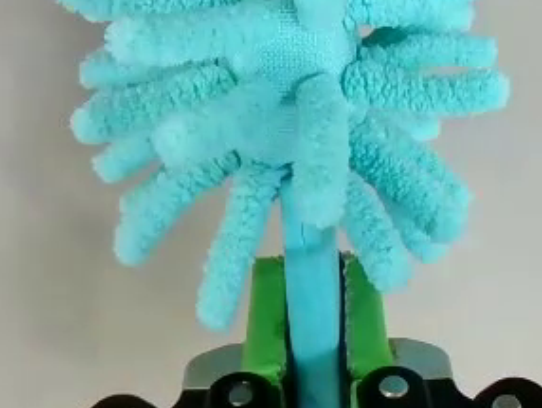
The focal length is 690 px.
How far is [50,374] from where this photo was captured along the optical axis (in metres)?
0.242

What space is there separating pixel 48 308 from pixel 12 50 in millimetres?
90

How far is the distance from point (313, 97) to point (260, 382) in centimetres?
4.7

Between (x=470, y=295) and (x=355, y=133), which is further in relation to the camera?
(x=470, y=295)

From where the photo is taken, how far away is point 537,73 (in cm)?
23.2

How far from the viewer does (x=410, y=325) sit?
261 mm

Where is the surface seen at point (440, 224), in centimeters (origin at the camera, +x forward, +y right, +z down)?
(11.7, 2.9, 0.4)

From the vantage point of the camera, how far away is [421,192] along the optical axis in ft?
0.375

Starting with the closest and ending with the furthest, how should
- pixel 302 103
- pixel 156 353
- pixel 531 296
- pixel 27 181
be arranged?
1. pixel 302 103
2. pixel 27 181
3. pixel 156 353
4. pixel 531 296

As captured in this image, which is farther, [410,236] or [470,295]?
[470,295]

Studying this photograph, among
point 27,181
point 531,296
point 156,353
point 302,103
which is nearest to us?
point 302,103

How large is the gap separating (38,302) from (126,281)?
32mm

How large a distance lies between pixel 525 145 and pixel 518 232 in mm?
35

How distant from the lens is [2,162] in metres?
0.212

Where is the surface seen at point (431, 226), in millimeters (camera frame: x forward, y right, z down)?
(117, 28, 4)

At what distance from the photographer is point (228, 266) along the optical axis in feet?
0.390

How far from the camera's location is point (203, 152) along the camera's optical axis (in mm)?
104

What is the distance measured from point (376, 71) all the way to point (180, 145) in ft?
0.107

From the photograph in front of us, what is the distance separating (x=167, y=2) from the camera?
98 millimetres

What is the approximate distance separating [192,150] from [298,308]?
1.44 inches

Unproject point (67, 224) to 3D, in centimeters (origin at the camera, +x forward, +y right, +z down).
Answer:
(22.3, -6.8, 0.8)

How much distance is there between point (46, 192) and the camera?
0.714 feet

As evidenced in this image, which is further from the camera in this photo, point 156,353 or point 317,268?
point 156,353
